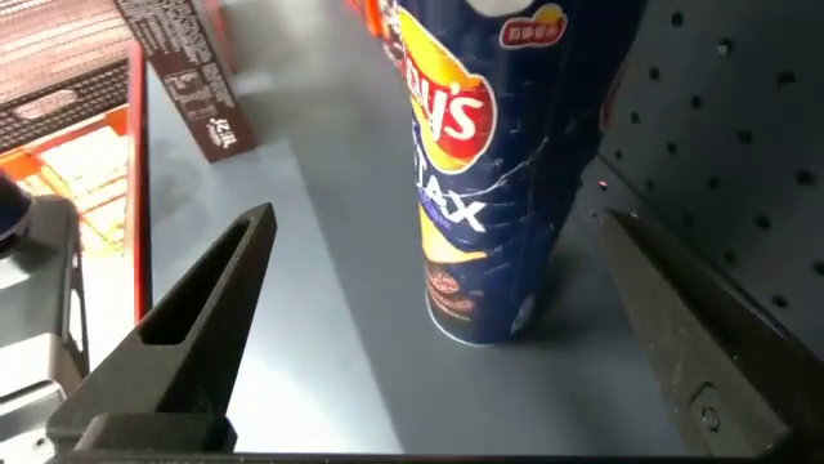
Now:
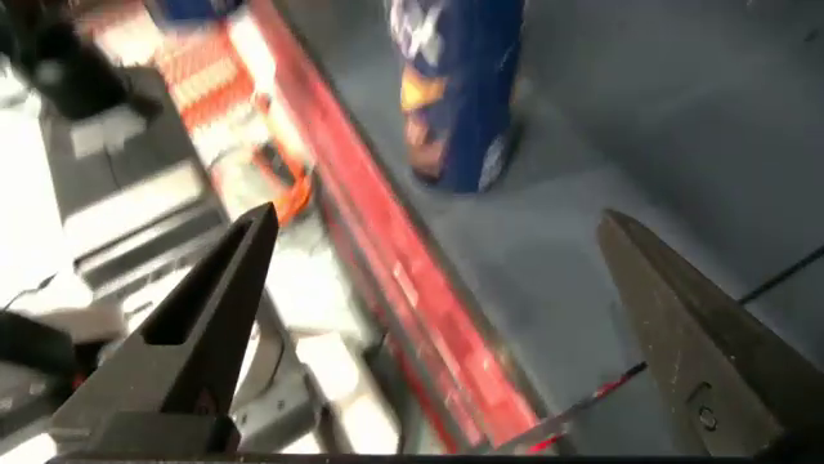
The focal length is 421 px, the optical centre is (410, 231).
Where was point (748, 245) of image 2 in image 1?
out of view
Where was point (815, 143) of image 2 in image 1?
out of view
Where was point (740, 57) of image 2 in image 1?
[641, 352]
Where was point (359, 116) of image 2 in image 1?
hidden
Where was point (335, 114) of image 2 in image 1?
hidden
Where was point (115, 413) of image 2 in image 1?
on the gripper
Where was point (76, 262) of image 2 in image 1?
out of view
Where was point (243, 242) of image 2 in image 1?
on the gripper
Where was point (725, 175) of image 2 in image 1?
out of view
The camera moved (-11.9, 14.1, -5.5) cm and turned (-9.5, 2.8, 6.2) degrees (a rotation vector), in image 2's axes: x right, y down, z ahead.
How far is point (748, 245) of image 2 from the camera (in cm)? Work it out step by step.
In image 1: out of view, so can't triangulate
Estimated depth: about 24.3 cm
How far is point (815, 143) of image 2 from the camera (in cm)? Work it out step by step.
In image 1: out of view, so can't triangulate
Estimated depth: about 26.7 cm
